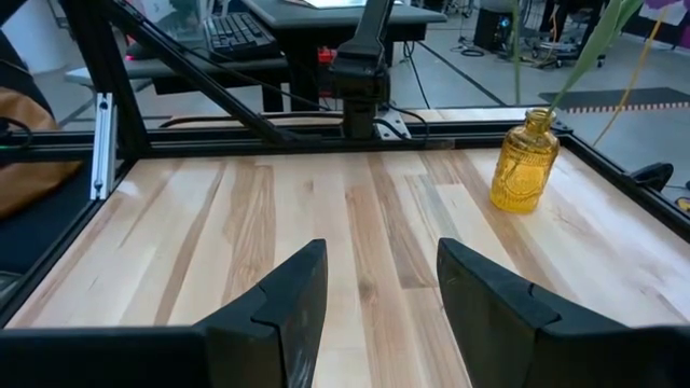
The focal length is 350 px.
Operator: What is the distance between the camera and the surface at column 290, row 67?
Robot: 33.5 inches.
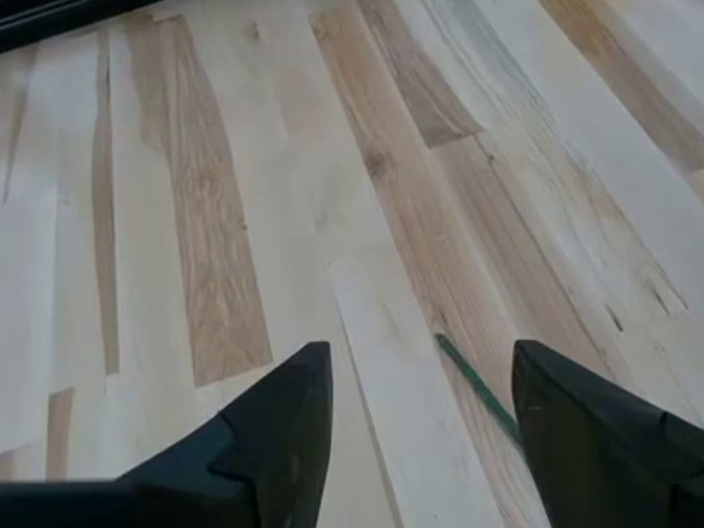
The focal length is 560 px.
Operator: What is the distance between the camera and the surface at column 128, row 308?
Robot: 13.9 inches.
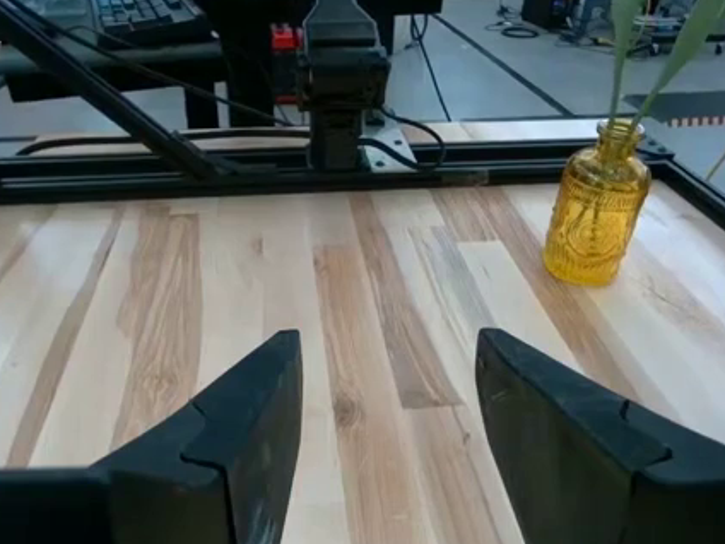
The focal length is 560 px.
Operator: What is the distance between the camera and the surface at column 500, row 502?
Robot: 12.1 inches.
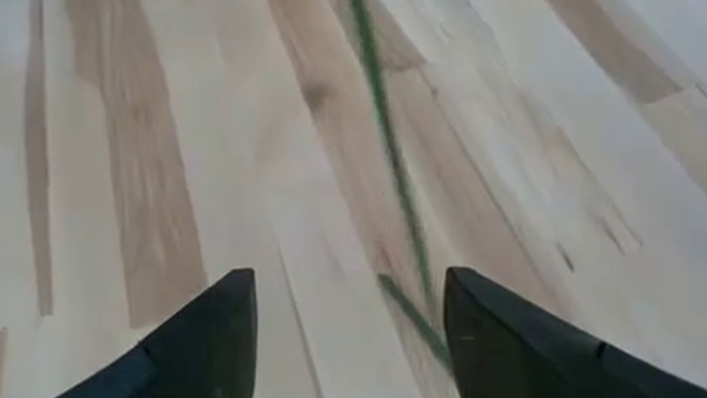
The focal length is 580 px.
Operator: What is the distance between the camera and the surface at column 294, row 135?
Robot: 14.4 inches.
